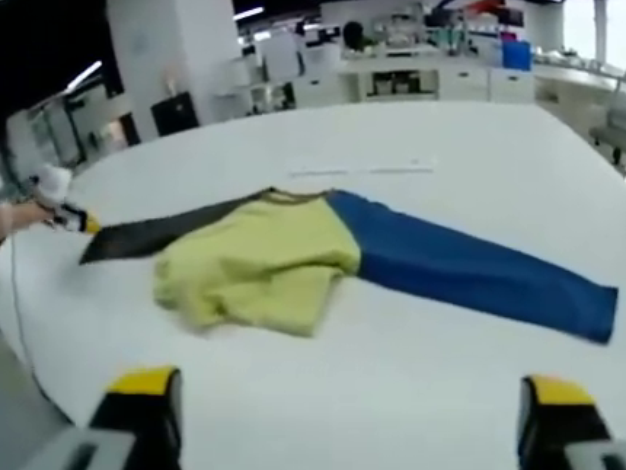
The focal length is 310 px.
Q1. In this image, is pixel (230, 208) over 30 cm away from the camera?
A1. yes

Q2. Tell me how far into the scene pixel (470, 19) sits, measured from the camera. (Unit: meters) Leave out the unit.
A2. 4.720

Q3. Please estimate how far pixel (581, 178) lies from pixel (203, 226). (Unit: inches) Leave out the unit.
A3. 28.8

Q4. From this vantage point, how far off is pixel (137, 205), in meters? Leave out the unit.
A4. 0.706

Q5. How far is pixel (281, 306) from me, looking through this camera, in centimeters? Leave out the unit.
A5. 32.2

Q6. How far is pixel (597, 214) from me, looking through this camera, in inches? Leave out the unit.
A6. 13.1

